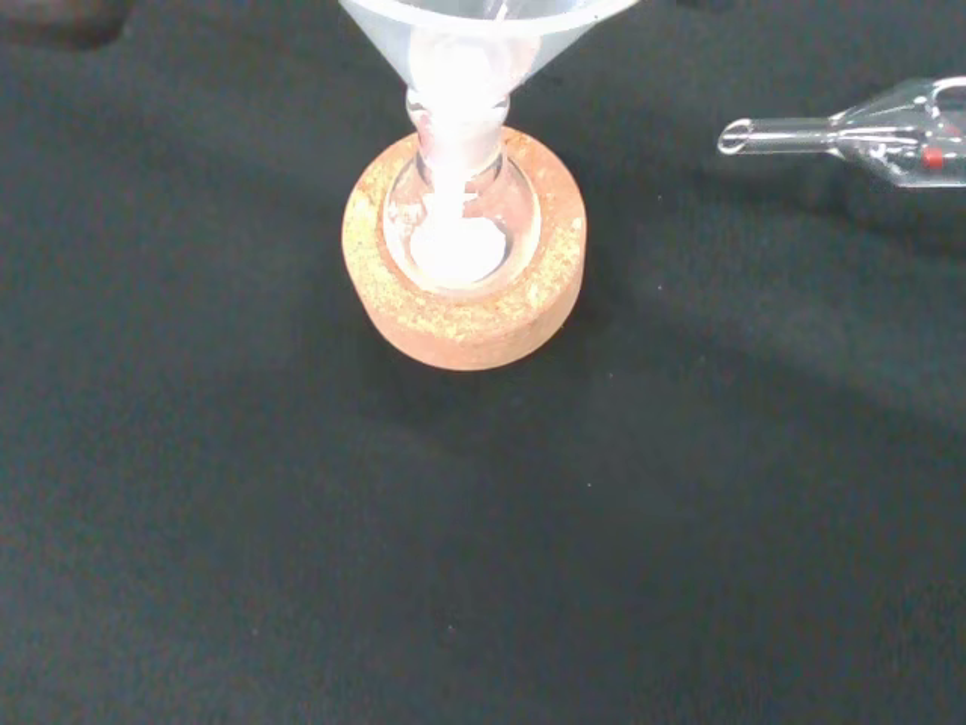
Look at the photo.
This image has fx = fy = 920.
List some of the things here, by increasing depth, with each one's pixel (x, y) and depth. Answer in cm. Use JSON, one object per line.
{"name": "clear plastic funnel", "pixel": [461, 218], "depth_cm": 27.9}
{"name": "white powder", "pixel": [452, 252], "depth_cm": 28.6}
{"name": "clear plastic funnel", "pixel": [912, 135], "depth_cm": 31.4}

